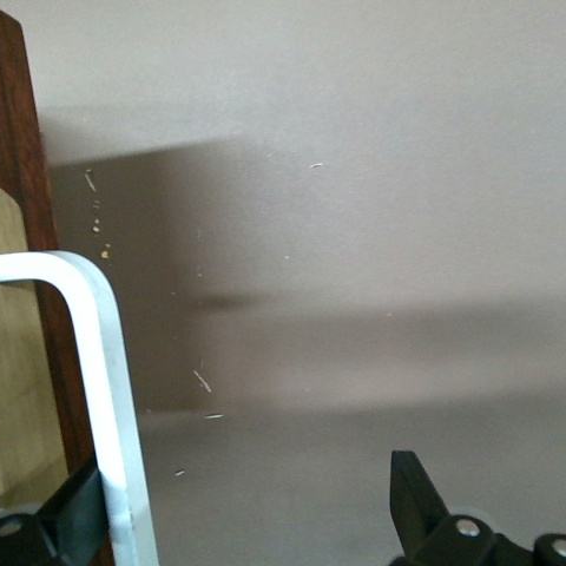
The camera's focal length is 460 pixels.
**Determine the lateral and vertical displacement of the end effector required to align it with the white handle in the end effector's frame. Measure in m. Answer in a sentence.**
Adjust 0.046 meters to the left and 0.065 meters up.

**What's the depth to the white handle, in m? Tell me briefly.**
About 0.127 meters from the camera.

